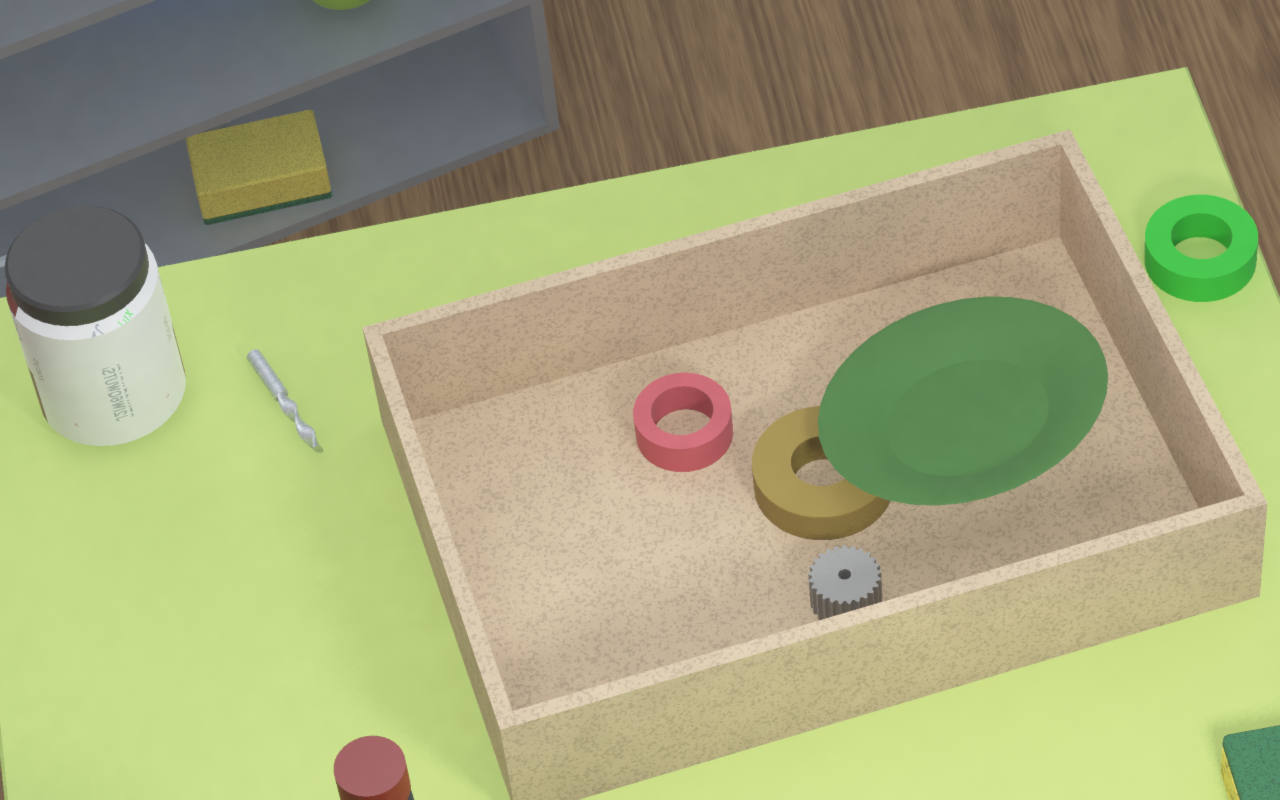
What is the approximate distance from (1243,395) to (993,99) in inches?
46.03

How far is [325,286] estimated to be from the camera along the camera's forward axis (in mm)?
2046

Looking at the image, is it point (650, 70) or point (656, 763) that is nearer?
point (656, 763)

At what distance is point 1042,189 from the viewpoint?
78.38 inches

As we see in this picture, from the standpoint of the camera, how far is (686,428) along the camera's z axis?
77.21 inches

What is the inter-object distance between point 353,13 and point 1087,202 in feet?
3.779

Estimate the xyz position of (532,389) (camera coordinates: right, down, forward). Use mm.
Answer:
(-56, -5, 1986)

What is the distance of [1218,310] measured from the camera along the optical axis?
6.521 ft

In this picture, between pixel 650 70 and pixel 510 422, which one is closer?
pixel 510 422

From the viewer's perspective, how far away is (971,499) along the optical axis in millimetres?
1849

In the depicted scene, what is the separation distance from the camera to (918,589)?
1.885m

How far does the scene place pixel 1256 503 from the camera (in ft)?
5.948

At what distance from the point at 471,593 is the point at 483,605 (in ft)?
0.280

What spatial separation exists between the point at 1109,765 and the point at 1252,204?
49.50 inches

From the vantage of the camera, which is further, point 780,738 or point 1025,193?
point 1025,193

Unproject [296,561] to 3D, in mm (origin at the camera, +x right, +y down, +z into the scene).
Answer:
(-174, 82, 1930)

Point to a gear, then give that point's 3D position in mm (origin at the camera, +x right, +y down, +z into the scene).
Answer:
(843, 582), at (99, 89, 1865)

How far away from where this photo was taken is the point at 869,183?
2063 millimetres
